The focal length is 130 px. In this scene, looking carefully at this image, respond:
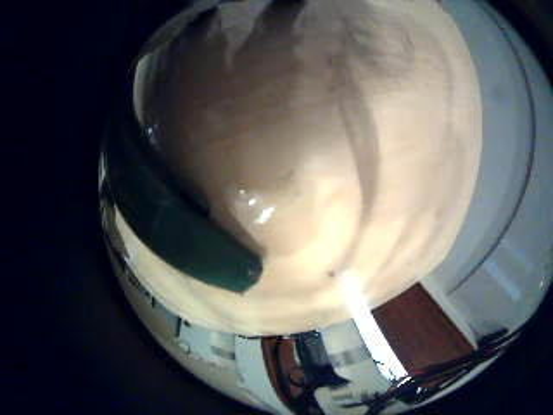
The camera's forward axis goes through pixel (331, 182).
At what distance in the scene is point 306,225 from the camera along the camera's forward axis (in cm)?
6.7

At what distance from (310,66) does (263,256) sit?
0.332 ft

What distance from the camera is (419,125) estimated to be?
0.211ft

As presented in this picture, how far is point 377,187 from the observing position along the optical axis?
7.1 cm

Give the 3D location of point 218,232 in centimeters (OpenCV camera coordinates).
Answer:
(-5.8, 2.5, 4.9)

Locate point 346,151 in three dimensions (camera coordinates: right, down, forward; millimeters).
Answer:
(6, -14, 58)

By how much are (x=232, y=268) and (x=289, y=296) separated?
0.076 meters

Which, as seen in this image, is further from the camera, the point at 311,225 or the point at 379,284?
the point at 379,284

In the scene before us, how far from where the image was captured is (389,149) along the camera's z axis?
64 mm

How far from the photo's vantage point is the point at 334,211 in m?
0.068

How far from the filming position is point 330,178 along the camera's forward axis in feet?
0.200

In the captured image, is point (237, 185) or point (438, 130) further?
point (438, 130)

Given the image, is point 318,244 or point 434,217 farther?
point 434,217

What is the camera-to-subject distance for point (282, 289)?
0.272ft

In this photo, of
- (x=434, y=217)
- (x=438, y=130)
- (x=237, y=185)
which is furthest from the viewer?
(x=434, y=217)

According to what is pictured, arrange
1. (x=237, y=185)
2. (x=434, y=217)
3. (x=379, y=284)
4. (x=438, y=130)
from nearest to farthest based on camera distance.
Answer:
(x=237, y=185) → (x=438, y=130) → (x=434, y=217) → (x=379, y=284)

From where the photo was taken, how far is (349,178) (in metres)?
0.064

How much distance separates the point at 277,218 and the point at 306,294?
0.299 feet

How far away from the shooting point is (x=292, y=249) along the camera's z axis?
0.230 ft

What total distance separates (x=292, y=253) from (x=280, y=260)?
0.010 metres

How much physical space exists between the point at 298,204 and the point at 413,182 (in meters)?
0.074

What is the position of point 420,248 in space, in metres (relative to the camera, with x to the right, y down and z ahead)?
(0.102, 0.076, 0.122)

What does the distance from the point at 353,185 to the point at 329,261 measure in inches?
2.29
